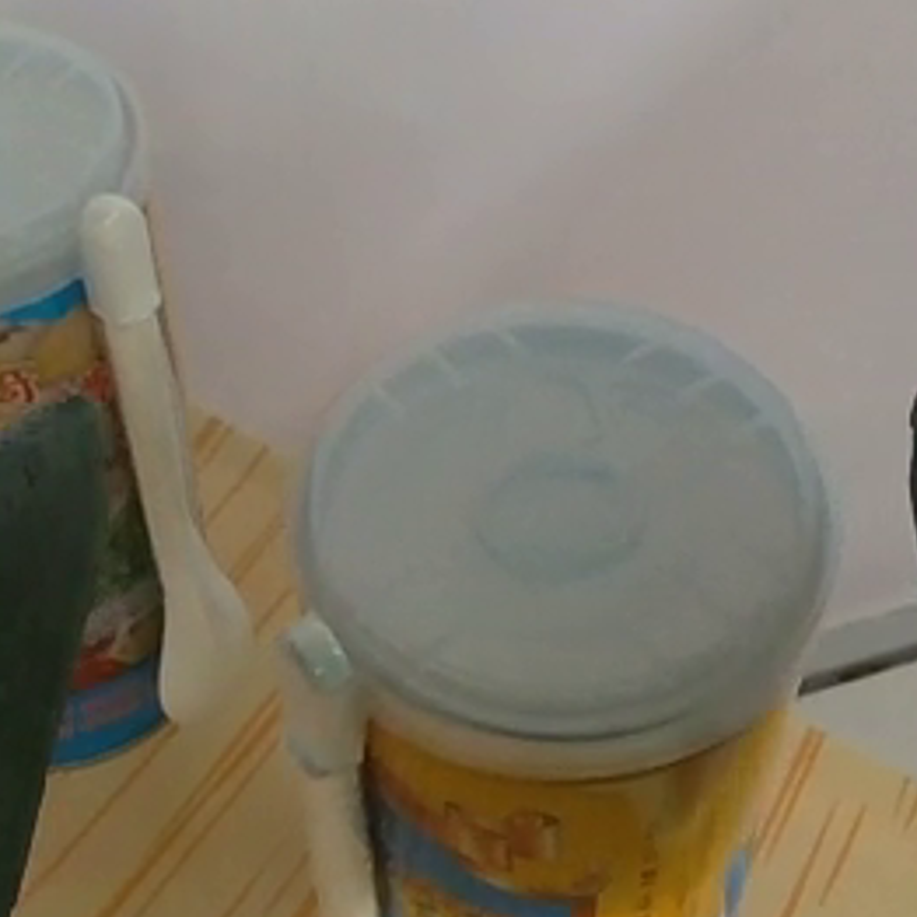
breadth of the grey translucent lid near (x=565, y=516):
0.061 m.
